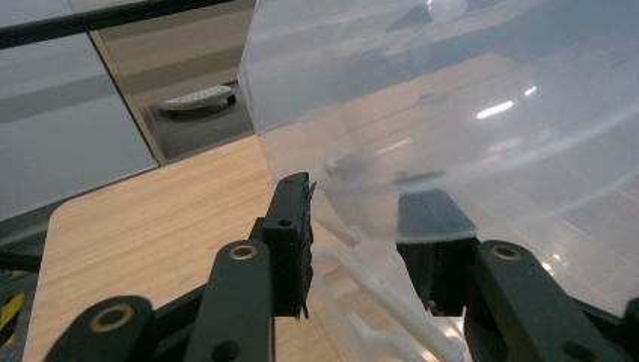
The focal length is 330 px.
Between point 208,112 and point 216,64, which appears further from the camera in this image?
point 208,112

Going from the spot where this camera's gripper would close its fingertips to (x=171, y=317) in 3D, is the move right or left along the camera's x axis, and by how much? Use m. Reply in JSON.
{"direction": "left", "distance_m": 0.040}

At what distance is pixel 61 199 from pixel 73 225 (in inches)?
44.40

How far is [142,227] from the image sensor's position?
363 millimetres

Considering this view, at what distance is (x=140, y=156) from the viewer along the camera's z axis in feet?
4.304

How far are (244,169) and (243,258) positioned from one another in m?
0.367

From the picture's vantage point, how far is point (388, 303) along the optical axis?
9.89 inches

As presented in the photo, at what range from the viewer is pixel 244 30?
1286mm

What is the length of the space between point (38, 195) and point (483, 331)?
156.6 centimetres

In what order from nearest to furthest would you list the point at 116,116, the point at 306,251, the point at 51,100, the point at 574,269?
the point at 306,251, the point at 574,269, the point at 51,100, the point at 116,116

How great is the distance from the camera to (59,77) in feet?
3.471

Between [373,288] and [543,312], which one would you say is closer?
[543,312]

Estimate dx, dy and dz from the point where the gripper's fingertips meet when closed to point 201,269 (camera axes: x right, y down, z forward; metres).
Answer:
(-0.123, 0.079, 0.199)

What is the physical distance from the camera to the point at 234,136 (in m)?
1.603

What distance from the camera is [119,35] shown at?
1103 mm

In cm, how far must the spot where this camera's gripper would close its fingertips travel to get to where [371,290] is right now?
18.0

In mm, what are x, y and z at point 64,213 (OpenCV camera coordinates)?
(-310, 41, 394)

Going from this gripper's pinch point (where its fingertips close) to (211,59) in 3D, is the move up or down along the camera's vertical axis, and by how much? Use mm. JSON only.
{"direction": "up", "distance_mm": 479}

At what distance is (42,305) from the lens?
0.297 meters

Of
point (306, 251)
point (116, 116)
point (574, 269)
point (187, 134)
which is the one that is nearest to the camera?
point (306, 251)

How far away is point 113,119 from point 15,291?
2.068 feet

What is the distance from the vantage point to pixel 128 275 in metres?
0.315

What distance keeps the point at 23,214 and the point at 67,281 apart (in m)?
1.235

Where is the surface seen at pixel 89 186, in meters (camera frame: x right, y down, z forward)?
(-0.902, 0.027, 1.276)

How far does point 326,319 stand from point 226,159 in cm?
26.8

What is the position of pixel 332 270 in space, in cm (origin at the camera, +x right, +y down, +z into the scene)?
(1.2, 8.2, 29.3)
